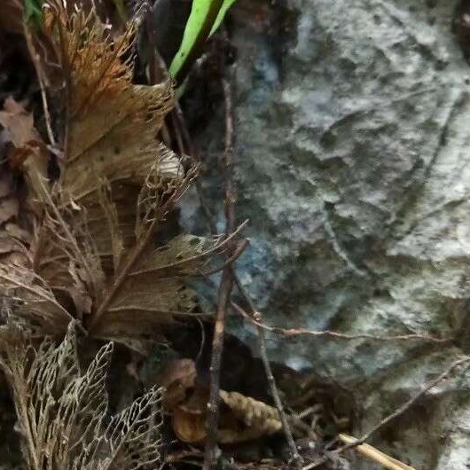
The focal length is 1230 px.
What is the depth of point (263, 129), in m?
0.346
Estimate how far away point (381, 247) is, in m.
0.331
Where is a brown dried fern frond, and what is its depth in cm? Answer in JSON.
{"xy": [105, 197], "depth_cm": 31.5}
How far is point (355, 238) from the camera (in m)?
0.333
